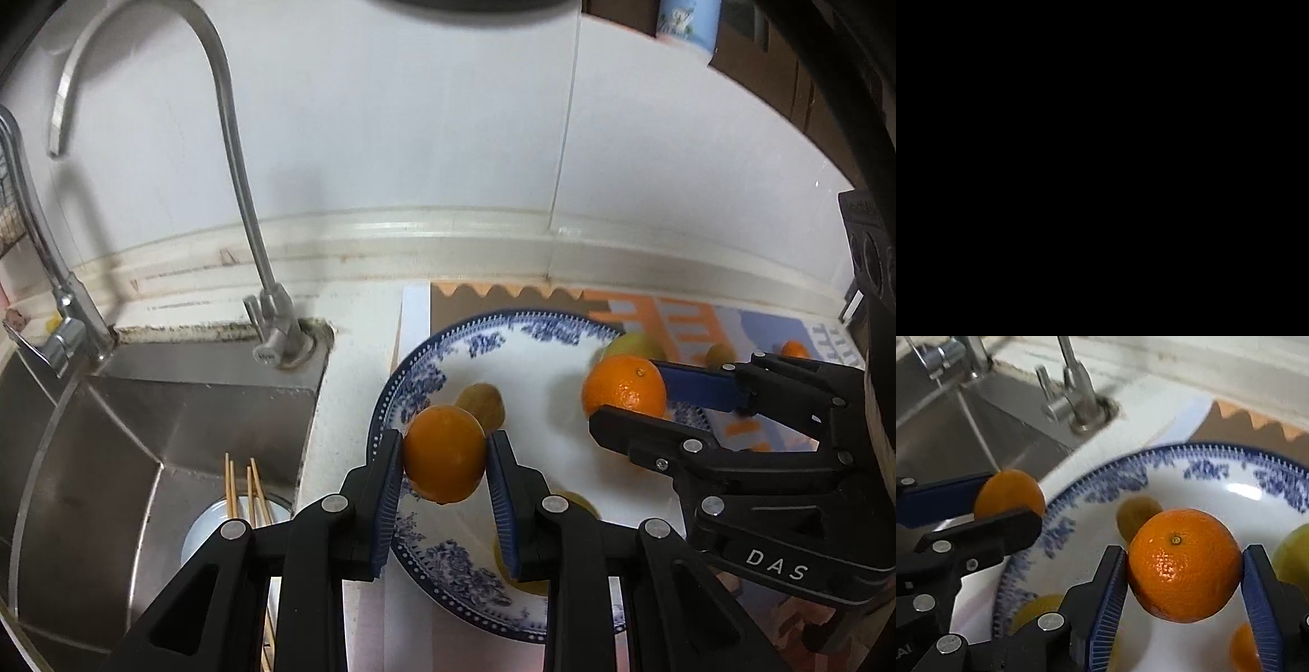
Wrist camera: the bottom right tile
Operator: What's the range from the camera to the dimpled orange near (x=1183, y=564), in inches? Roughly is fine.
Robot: 4 inches.
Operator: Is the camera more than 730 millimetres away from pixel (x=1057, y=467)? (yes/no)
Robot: No.
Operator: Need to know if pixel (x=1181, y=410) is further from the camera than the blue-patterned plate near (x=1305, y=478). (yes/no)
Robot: Yes.
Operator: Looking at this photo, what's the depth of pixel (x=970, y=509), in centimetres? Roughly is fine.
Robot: 17 centimetres.
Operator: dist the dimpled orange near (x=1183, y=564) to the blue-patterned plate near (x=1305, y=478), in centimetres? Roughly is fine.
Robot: 13 centimetres.
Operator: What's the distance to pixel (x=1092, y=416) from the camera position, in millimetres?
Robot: 326 millimetres.
